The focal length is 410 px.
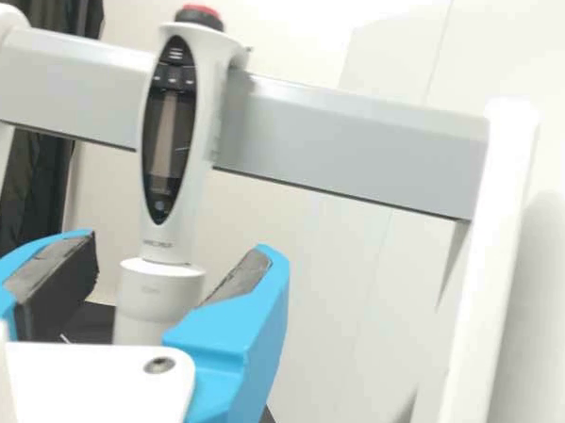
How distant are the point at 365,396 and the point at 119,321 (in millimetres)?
219

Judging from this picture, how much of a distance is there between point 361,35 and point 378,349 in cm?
30.0

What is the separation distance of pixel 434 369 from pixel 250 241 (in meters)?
0.837

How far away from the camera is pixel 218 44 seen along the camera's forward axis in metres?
0.184

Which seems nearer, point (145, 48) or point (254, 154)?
point (254, 154)

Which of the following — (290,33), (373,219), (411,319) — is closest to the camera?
(411,319)

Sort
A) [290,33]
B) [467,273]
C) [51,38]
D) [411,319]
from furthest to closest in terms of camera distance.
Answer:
[290,33], [411,319], [51,38], [467,273]

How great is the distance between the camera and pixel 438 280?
0.272 meters

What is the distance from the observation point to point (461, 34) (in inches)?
11.36

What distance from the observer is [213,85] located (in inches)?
7.26

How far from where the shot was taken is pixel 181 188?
182 mm

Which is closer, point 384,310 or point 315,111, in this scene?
point 315,111

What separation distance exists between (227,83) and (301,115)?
3.9 cm

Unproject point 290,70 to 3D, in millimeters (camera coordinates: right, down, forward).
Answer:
(20, -333, 971)

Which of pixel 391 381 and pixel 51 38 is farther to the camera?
pixel 391 381

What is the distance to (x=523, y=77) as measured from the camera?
240mm

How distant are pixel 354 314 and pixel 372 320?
2.5 centimetres

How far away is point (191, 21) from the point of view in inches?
7.09

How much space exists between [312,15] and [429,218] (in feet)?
2.619

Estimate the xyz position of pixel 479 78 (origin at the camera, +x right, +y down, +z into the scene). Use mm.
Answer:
(129, -87, 269)

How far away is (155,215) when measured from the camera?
18.2 cm

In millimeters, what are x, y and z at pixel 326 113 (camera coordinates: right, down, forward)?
(21, -47, 198)

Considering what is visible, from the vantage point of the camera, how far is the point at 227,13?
3.203 feet
